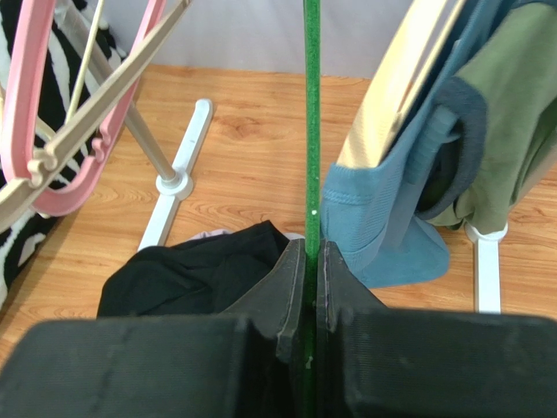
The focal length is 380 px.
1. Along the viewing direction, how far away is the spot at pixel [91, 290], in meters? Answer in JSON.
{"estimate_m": 0.620}
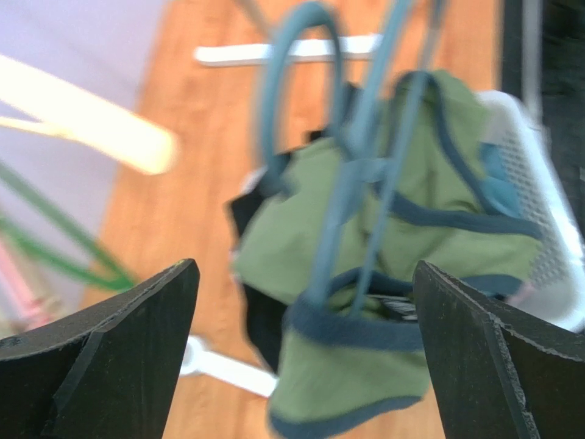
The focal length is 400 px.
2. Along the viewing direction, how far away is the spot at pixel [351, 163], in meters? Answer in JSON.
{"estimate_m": 0.180}
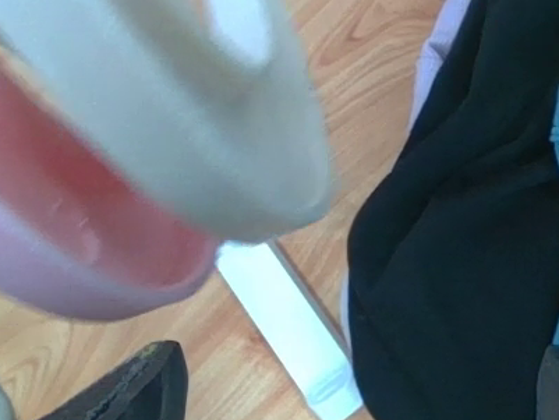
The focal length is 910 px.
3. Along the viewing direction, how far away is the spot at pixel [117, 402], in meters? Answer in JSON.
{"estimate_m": 0.113}
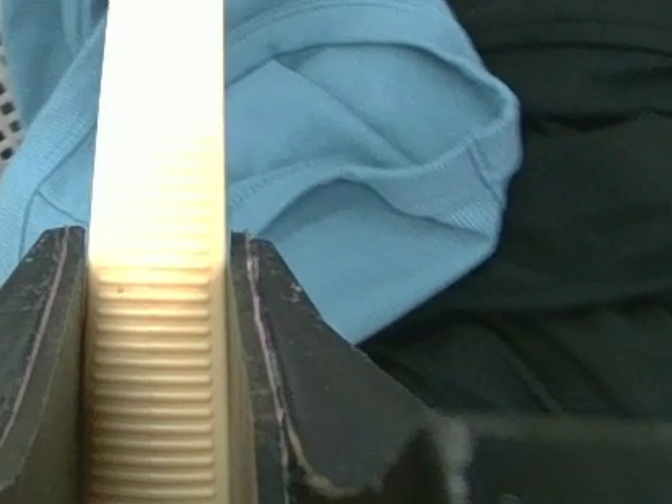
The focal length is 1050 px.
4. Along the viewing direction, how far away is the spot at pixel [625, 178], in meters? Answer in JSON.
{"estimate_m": 0.373}
